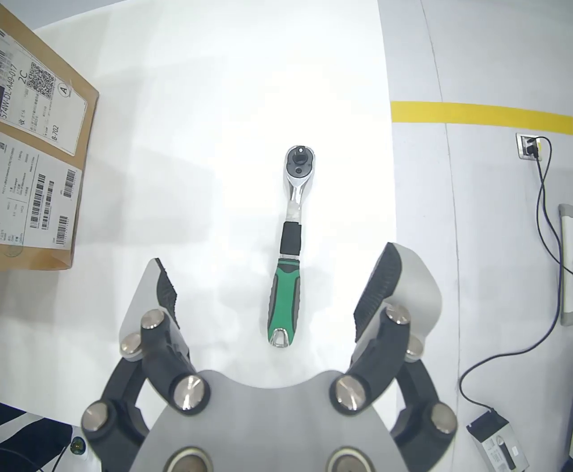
**Say how far pixel (269,108) is from the green-handled ratchet wrench located at (288,242). (Unit: cm)**
16.4

**For this image, determine the depth of the green-handled ratchet wrench located at (288,242). (Unit: cm)**
21.8

**Between pixel (287,241) and pixel (491,90), what's the distance (cm)?**
129.5

**Of pixel (287,241) and pixel (75,297), is the latter farther from the camera?**
yes

**Say the depth of pixel (269,108). (Unit: cm)**
24.8

